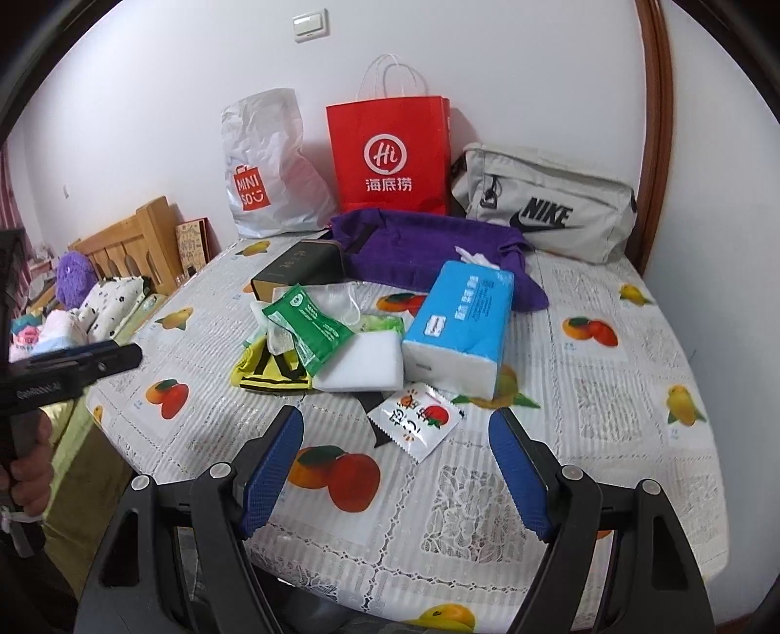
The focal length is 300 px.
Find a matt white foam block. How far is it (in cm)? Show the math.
Position in the image: (369, 364)
Opposite edges: (326, 362), (402, 360)
Size in pixels = √((402 − 326)² + (362 − 360)²) = 76 px
True size ≈ 6.8 cm
Distance from the camera = focal length × true size / size in pixels = 300 × 6.8 / 76 = 26.8 cm
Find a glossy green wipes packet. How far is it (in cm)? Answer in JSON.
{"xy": [318, 335], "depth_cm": 27.3}
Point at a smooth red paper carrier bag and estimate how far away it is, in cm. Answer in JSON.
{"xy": [391, 146], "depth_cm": 49.7}
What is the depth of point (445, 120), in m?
0.46
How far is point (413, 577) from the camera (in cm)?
15.7
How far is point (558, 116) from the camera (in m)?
0.46
